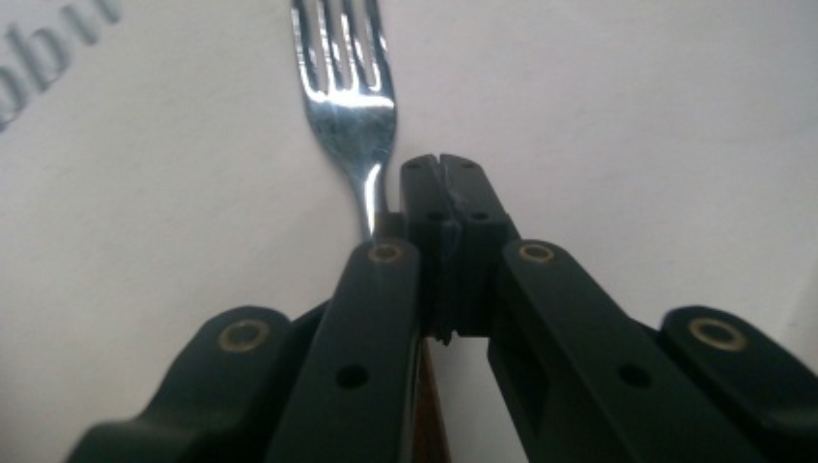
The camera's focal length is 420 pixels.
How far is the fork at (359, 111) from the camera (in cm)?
11.6
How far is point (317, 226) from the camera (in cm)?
10.9
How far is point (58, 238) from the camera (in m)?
0.10
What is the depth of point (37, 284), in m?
0.10
